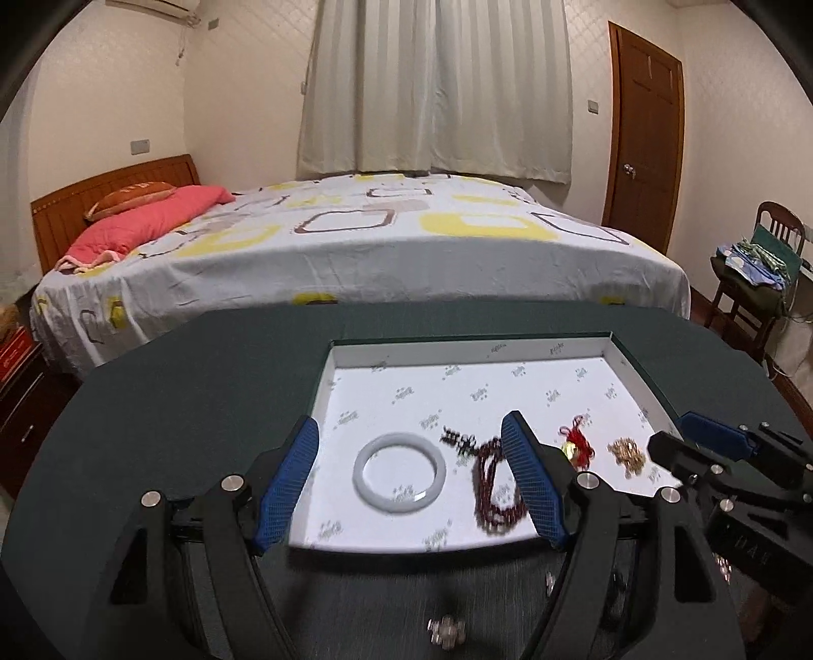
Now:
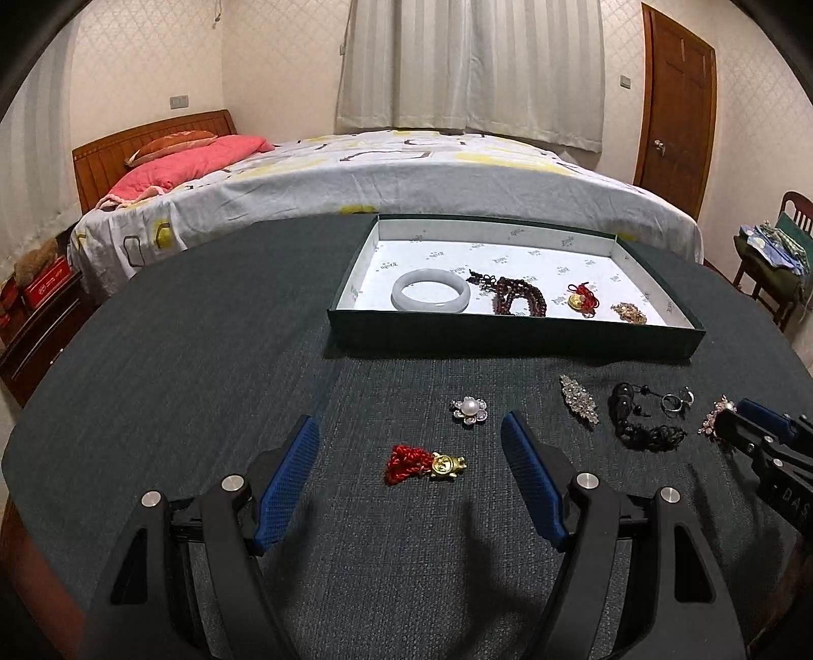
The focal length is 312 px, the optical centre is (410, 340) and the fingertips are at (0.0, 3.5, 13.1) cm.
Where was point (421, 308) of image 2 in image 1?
[390, 511]
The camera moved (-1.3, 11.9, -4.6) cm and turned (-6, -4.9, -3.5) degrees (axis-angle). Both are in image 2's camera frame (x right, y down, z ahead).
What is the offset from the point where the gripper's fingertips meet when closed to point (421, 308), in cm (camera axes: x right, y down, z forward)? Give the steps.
Match in image 1: (390, 511)
Lens distortion: too large to triangulate
Depth by eye ≈ 25.5 cm
Right of the camera = (x − centre x) × depth / focal length = (421 − 410) × 25.5 / 312 = 0.9 cm
Down from the camera = (y − centre y) × depth / focal length = (308 − 340) × 25.5 / 312 = -2.6 cm
From the fingertips = (right, down, depth) − fingertips = (0.9, -2.6, 25.5) − (0.0, 3.5, 13.1) = (0.9, -6.1, 12.4) cm
Between the fingers? no
